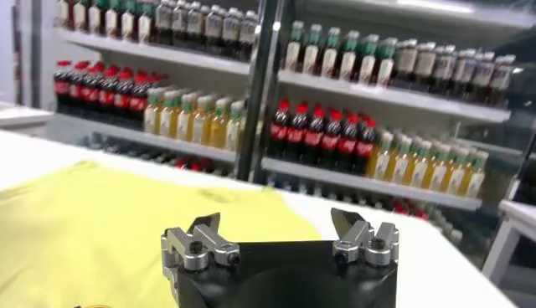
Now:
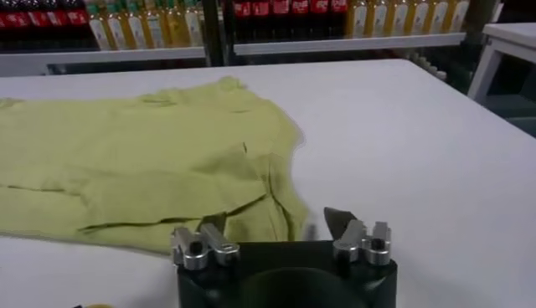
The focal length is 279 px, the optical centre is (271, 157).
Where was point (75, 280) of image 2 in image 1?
out of view
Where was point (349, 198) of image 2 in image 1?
out of view
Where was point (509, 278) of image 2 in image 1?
out of view
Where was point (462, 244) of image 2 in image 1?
out of view
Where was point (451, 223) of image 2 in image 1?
out of view
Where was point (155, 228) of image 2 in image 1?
out of view
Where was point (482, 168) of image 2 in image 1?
out of view
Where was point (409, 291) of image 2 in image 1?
out of view
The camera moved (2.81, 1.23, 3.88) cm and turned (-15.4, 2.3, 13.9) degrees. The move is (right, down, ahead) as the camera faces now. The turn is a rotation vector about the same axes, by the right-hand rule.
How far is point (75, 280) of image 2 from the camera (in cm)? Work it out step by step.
Same point in image 1: out of view, so can't triangulate
Estimated depth: about 21.1 cm
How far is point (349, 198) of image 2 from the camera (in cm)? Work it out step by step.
Same point in image 1: out of view, so can't triangulate
Estimated depth: about 27.4 cm
